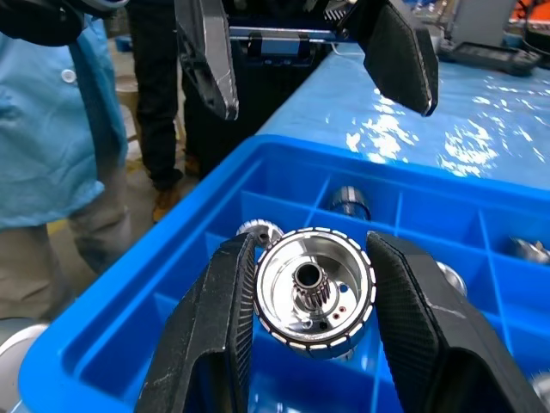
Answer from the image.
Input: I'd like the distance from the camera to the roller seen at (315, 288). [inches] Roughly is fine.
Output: The depth is 3 in.
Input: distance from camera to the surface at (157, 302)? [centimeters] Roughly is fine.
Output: Approximately 16 cm.
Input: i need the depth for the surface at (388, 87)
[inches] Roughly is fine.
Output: That's 5 in.
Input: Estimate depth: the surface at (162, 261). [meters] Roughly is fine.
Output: That's 0.17 m.
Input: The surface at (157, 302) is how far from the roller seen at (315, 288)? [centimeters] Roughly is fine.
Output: Best guess: 10 cm.
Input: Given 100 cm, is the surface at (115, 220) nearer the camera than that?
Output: yes
